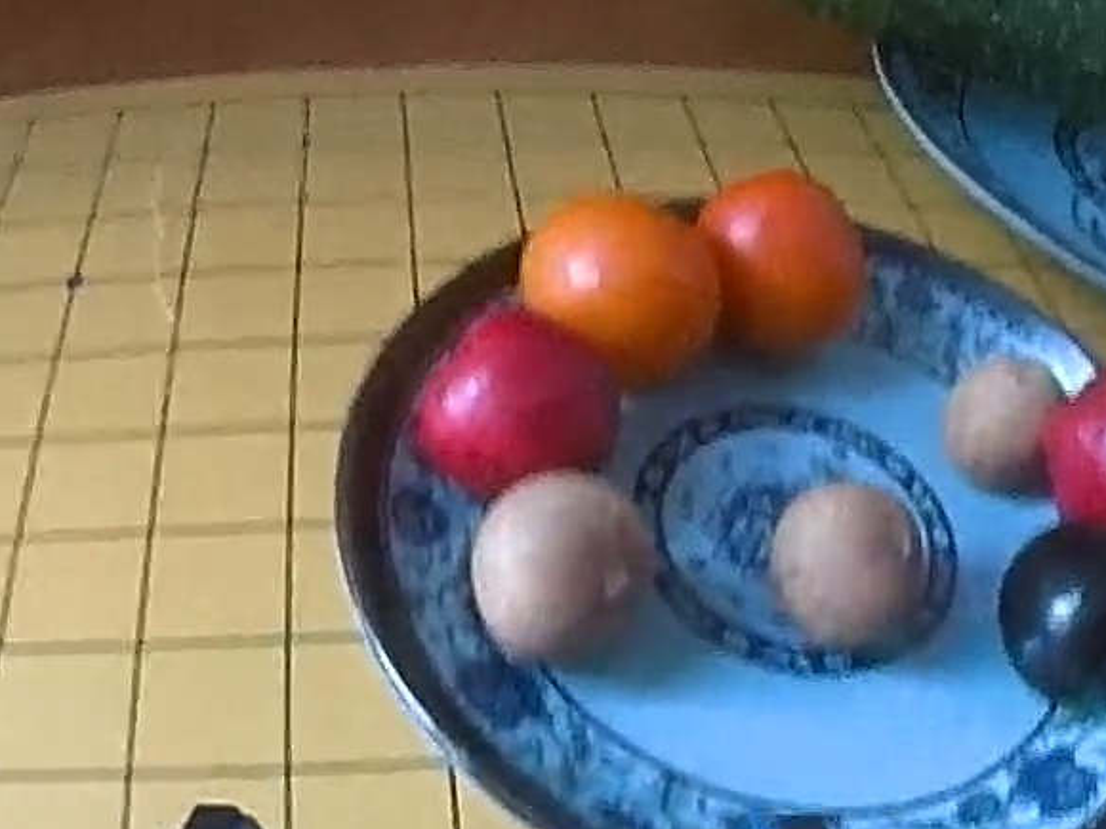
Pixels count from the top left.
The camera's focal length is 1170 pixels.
If the left and right halves of the photo were swapped, would the part of the blue-patterned fruit plate @ (965, 797) end up in the left half?
A) yes
B) no
-> A)
For someone behind the camera facing the same way, is the blue-patterned fruit plate @ (965, 797) on their right-hand side?
A) no
B) yes
-> B)
